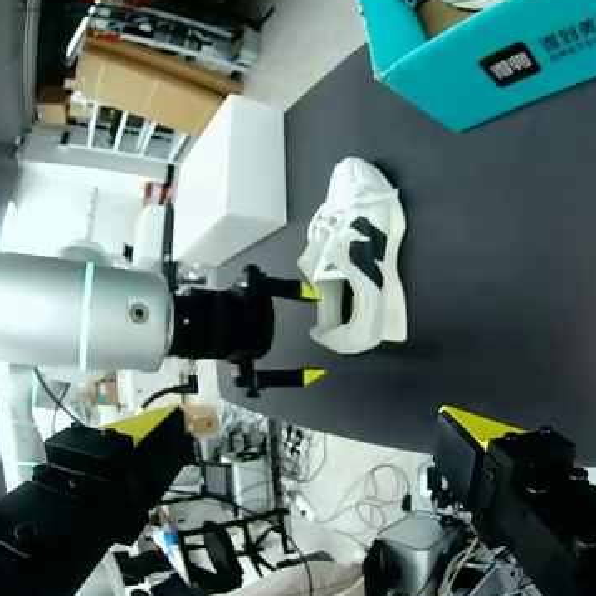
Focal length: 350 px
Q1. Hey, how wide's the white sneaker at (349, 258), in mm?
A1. 132 millimetres.

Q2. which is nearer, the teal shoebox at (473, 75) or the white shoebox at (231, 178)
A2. The teal shoebox.

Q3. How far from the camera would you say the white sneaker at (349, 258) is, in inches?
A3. 17.2 inches.

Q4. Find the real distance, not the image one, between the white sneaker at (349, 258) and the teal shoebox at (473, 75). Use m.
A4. 0.266 metres.

